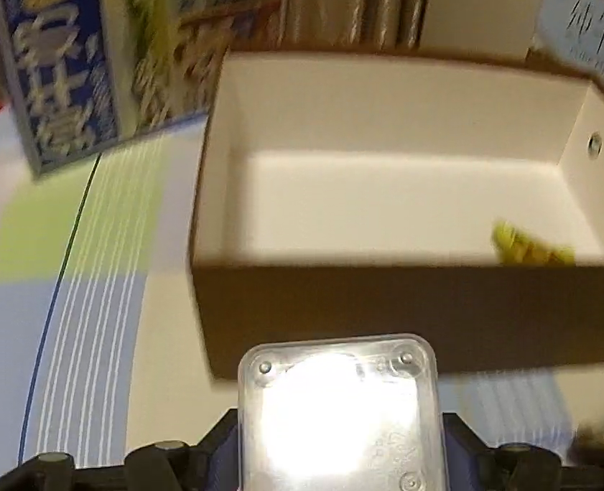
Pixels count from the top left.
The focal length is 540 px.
Question: What's the distance to the spot at pixel (78, 156) from the camera position?
Answer: ~477 mm

Question: Determine whether the spot at pixel (551, 436) or the spot at pixel (480, 51) is closer to the camera.
Answer: The spot at pixel (551, 436)

Question: What is the distance between the camera and the spot at pixel (291, 406)?
Answer: ~130 mm

Question: From this vantage point, how far off is the spot at pixel (538, 471)?
Answer: ~84 mm

Question: Which one is deeper in the image, the spot at pixel (537, 161) or the spot at pixel (31, 331)?
Answer: The spot at pixel (537, 161)

Question: How long would a straight line from the spot at pixel (537, 161) to the spot at pixel (78, 156) be?
Answer: ~455 mm

